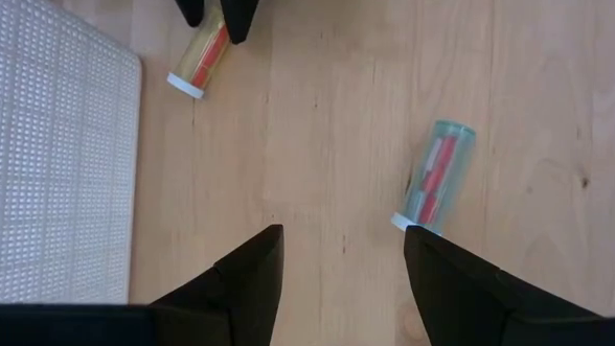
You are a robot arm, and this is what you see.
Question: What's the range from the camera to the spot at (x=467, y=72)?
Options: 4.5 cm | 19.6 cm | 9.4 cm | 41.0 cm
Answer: 19.6 cm

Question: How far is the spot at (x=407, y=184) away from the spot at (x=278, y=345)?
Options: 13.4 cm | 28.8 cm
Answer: 13.4 cm

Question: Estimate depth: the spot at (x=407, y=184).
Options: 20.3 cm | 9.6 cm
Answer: 20.3 cm

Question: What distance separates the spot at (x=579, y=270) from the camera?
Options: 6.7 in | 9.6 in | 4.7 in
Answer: 6.7 in

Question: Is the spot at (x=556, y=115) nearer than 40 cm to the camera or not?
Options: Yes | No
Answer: Yes

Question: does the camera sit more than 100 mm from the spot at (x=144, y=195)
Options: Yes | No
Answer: Yes

